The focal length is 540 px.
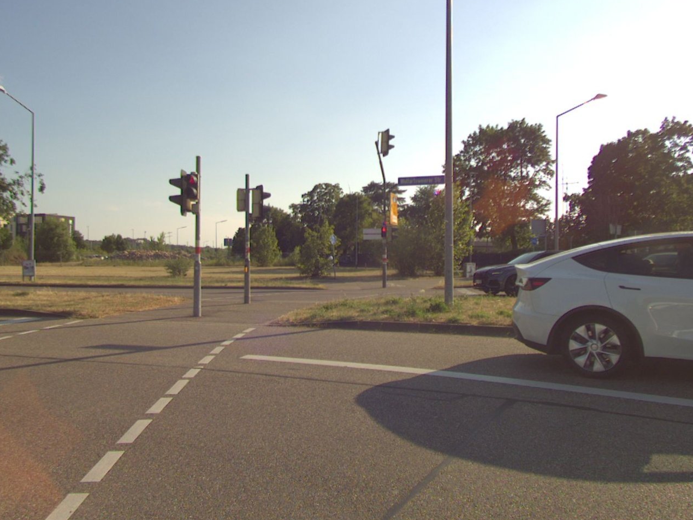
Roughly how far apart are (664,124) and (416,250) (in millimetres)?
39492

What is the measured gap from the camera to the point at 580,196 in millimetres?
64532

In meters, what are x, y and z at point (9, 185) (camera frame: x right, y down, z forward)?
(-20.22, -4.35, 31.69)

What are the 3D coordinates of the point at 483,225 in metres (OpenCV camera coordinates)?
(19.74, -4.93, 80.09)

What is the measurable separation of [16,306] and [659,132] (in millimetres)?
61456

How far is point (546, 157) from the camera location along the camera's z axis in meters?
77.9

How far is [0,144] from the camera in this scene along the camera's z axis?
3129 centimetres

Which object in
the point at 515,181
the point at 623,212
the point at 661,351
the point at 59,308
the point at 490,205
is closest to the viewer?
the point at 661,351

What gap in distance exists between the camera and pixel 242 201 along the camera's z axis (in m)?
14.9

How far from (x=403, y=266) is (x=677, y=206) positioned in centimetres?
3304

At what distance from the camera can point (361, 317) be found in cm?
1041

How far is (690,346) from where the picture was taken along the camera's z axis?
19.1 feet

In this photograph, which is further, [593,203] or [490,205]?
[490,205]

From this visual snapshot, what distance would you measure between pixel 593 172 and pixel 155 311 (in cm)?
6179

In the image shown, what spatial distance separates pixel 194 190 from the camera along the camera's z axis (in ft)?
38.2

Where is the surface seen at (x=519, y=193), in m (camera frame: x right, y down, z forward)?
(23.50, -8.81, 75.37)

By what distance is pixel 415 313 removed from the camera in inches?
411

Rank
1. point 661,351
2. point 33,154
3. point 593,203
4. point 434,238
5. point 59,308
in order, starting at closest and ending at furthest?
point 661,351
point 59,308
point 33,154
point 434,238
point 593,203

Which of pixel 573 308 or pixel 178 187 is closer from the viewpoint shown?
pixel 573 308

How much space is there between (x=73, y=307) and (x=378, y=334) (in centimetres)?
770

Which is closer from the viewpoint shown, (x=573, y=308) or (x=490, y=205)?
(x=573, y=308)

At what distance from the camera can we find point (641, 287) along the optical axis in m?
6.04

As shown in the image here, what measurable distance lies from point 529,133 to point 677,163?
20.0m
